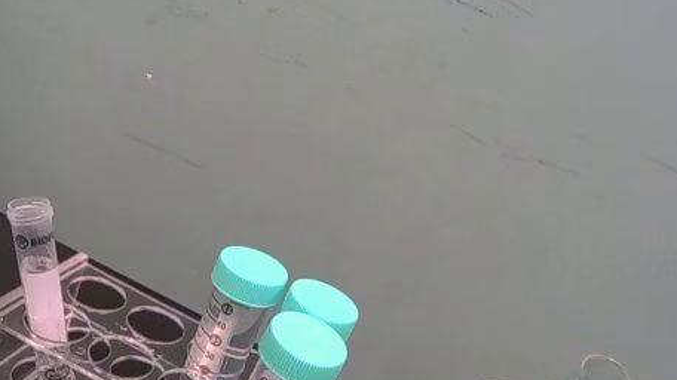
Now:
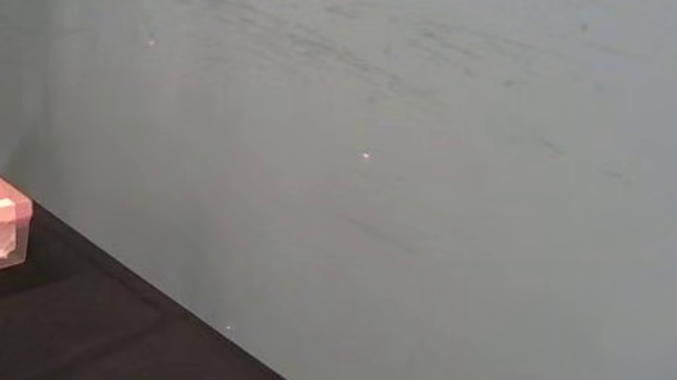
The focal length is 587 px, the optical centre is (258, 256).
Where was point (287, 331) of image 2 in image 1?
[82, 252]
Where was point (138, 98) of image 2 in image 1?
out of view
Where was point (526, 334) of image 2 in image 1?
[293, 231]
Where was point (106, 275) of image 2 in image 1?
out of view
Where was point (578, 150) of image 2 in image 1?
[326, 70]
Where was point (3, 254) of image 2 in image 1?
out of view
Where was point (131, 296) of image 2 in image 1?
out of view
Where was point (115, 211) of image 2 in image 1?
out of view
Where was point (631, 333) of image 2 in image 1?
[369, 222]
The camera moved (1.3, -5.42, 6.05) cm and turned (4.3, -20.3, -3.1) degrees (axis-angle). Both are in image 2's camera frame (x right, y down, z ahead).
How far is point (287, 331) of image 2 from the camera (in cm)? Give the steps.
Match in image 1: (82, 252)
Lens distortion: small
Without the rotation = (82, 252) rotated by (-4.3, 20.3, 3.1) degrees = (294, 292)
Disparity in y = 292 − 331 = -39 px
Pixels from centre = 292 − 256 = 36 px
Depth = (focal length × move down − pixels from centre × move ahead) ÷ disparity = (587 × (-5.42) − 36 × 6.05) ÷ (-39) = (-3181.54 − 217.8) ÷ (-39) = -3399.34 ÷ (-39) = 87.2 cm
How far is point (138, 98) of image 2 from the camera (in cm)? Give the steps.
Match in image 1: out of view, so can't triangulate
Depth by eye ≈ 91.0 cm
